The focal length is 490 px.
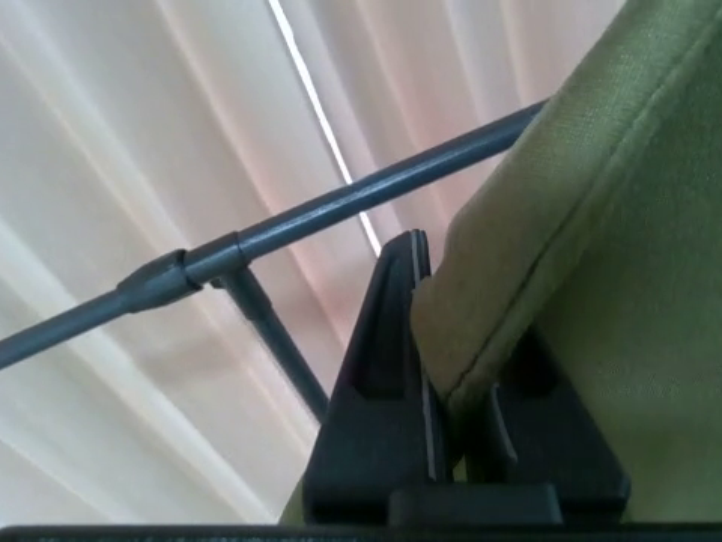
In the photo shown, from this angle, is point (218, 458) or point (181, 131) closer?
point (181, 131)

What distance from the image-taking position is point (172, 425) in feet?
2.337

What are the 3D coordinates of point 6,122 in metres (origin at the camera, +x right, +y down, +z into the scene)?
(-0.328, -0.138, 0.477)

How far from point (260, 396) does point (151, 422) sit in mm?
153

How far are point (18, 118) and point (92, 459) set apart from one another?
1.592 feet

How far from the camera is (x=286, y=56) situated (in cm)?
47.7

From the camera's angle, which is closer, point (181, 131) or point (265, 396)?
point (181, 131)

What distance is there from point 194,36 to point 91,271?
0.931ft

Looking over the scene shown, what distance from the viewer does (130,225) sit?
0.548 metres

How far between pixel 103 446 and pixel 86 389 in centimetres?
10.8

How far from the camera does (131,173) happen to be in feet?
1.692

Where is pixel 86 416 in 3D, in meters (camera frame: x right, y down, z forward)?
(-0.370, 0.197, 0.688)

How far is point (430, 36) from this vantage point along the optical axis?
0.492 m

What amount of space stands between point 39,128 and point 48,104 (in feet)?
0.087

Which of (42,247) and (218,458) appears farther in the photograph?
(218,458)

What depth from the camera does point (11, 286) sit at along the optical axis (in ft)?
1.859

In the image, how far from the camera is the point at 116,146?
499mm

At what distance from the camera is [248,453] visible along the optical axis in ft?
2.517

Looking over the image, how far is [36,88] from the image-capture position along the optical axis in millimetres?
466

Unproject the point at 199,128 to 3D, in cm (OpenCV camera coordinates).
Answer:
(-16.3, -14.5, 50.8)

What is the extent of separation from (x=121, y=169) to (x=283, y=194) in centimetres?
16.4
